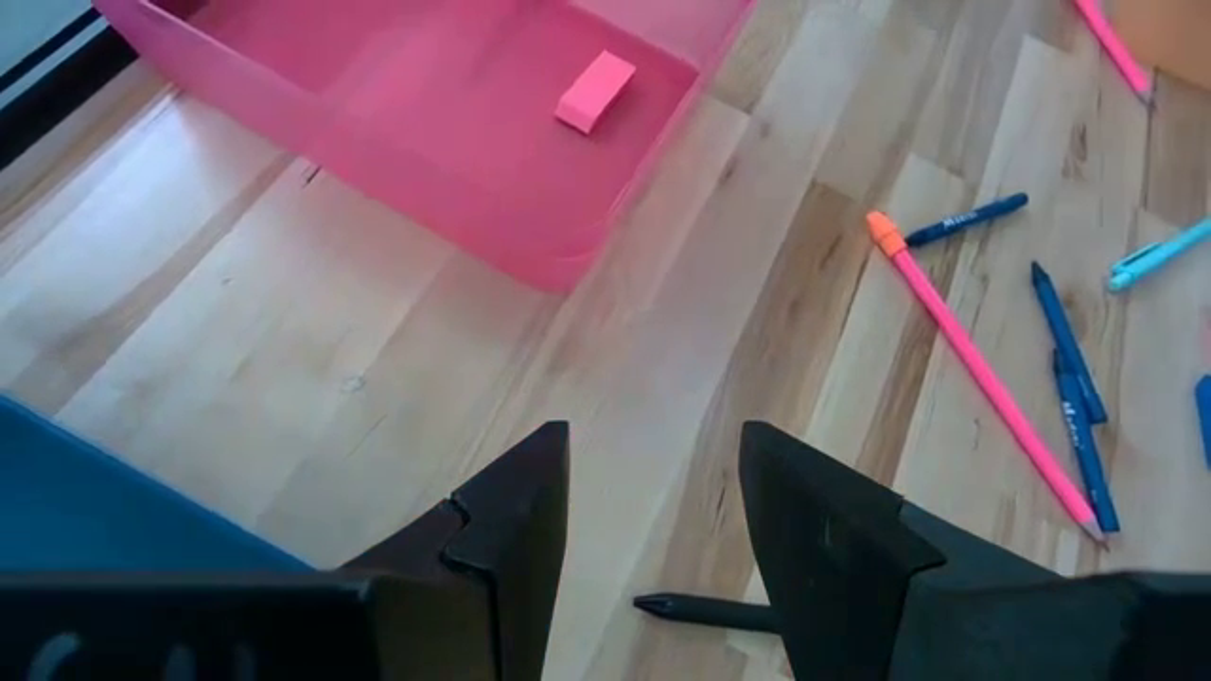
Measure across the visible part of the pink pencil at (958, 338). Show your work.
Real size ≈ 18.4 cm
Edge pixels: (871, 212), (1100, 542)
Size in the image = √((1100 - 871)² + (542 - 212)²) = 402 px
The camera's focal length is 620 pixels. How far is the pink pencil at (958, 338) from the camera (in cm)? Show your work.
Depth = focal length · real size / size in the image = 620 · 18.4 / 402 = 28.4 cm
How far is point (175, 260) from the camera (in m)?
0.26
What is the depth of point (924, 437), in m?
0.28
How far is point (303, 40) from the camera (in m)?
0.31
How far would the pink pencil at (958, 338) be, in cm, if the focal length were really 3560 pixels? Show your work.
Depth = focal length · real size / size in the image = 3560 · 18.4 / 402 = 162.9 cm
